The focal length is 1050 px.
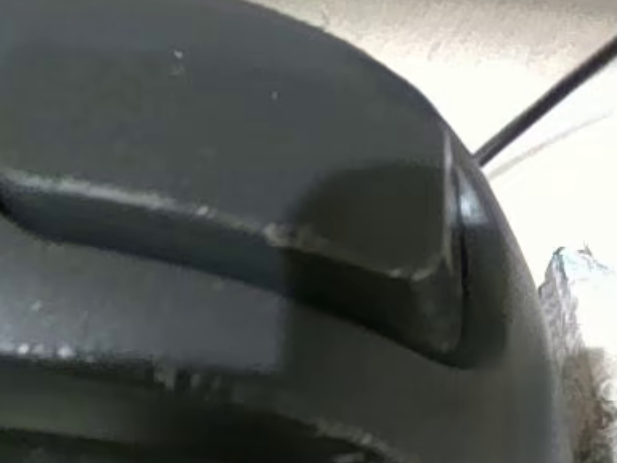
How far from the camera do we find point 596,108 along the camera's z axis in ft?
1.56

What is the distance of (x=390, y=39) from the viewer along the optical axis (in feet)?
1.55

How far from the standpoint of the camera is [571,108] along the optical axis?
477 mm

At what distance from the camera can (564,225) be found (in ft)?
1.45
